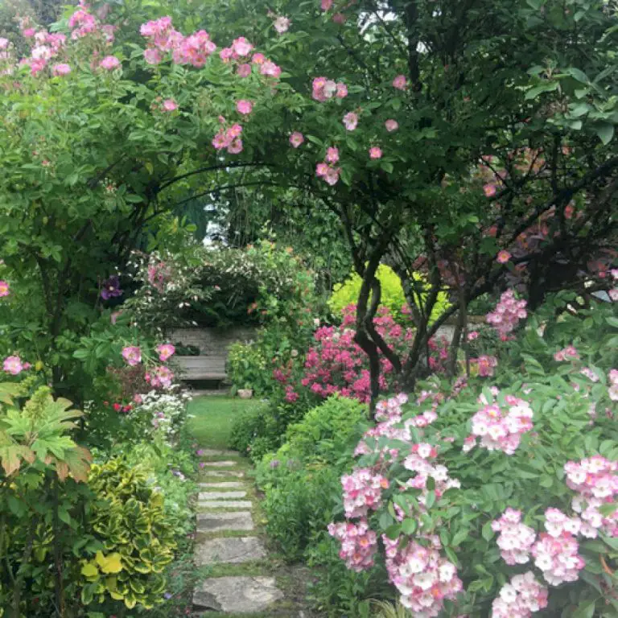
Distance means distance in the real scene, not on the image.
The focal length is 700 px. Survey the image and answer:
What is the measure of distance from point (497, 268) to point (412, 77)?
1.00 m

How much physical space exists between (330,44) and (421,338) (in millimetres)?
1413

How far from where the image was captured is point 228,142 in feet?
7.53

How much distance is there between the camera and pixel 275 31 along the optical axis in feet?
8.93

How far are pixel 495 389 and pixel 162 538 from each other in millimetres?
1439

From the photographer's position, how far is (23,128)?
2.21 m

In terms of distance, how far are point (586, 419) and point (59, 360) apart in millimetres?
1725

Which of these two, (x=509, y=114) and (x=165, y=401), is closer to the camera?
(x=509, y=114)

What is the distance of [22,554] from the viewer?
253 cm

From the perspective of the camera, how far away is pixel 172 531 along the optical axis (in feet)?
10.7

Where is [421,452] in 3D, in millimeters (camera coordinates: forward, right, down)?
(2084, 335, 429)

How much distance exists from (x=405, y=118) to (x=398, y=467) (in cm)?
135

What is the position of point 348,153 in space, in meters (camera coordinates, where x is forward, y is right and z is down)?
(2.62, 0.15, -0.58)

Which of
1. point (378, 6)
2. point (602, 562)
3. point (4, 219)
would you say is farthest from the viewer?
point (378, 6)

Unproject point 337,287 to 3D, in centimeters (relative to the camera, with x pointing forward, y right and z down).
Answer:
(802, 33, -25)

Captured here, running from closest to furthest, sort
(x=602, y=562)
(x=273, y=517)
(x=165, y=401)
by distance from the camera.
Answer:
(x=602, y=562) < (x=273, y=517) < (x=165, y=401)

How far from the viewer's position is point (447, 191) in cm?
279

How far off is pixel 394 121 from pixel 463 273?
1.06 m

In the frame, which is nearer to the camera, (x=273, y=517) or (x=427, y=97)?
(x=427, y=97)

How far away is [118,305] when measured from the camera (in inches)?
124

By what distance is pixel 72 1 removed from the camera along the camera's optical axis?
14.1 m

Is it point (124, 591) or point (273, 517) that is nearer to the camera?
point (124, 591)

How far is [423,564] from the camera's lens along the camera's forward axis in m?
1.92
